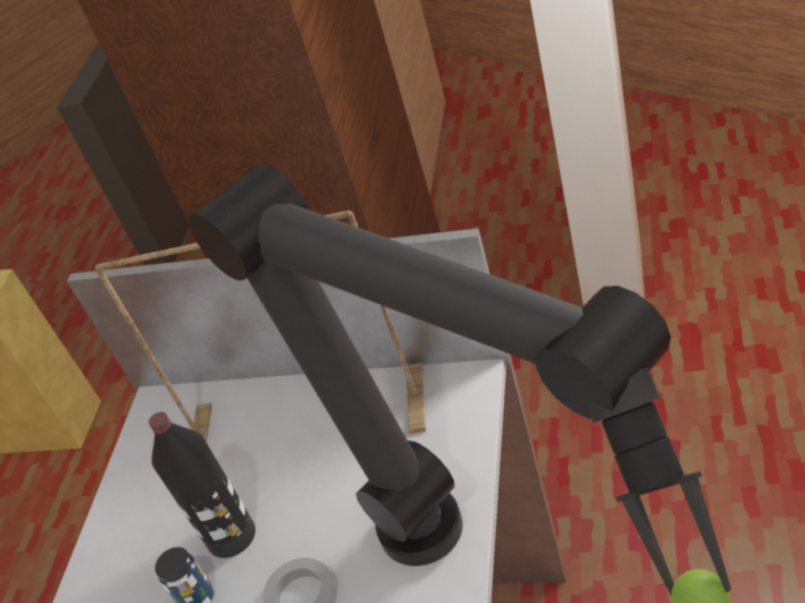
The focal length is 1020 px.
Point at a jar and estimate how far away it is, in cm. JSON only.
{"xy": [183, 577], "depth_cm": 157.0}
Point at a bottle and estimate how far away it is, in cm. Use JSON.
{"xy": [200, 487], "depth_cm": 157.2}
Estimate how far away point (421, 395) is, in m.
1.833
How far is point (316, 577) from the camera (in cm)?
161.5
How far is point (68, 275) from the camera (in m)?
3.783
